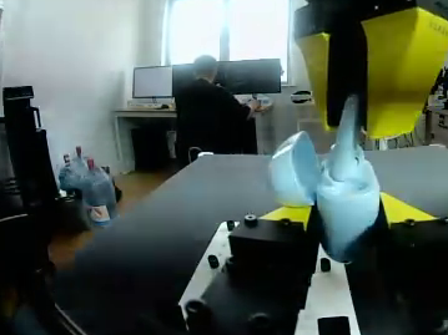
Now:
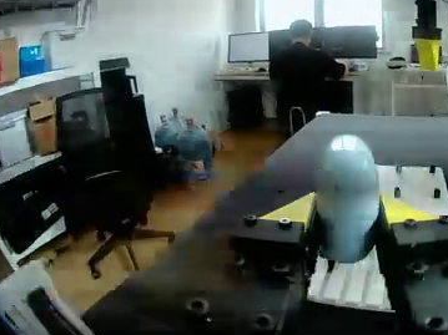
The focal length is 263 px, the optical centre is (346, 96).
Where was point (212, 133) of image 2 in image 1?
[116, 176]
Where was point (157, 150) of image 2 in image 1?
[62, 193]
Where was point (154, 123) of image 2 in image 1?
[57, 163]
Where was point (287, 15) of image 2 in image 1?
[193, 47]
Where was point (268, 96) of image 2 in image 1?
[173, 135]
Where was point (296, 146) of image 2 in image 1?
[164, 194]
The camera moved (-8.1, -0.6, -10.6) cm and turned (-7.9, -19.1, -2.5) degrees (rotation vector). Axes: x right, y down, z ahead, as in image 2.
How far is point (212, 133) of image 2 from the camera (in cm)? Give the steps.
Same point in image 1: (116, 176)
Lens distortion: too large to triangulate
Depth: about 270.8 cm
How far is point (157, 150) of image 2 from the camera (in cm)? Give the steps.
Same point in image 1: (62, 193)
Lens distortion: too large to triangulate
Depth: about 164.2 cm
